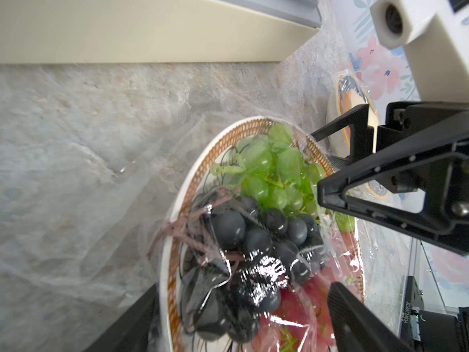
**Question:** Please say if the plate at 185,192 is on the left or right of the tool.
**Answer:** left

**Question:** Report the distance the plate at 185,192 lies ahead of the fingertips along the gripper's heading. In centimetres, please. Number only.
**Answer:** 1.8

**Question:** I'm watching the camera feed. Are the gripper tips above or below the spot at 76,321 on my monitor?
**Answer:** above

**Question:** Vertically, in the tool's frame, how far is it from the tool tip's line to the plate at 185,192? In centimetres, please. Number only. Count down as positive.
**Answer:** -3.9

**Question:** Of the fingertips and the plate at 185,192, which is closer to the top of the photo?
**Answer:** the plate at 185,192

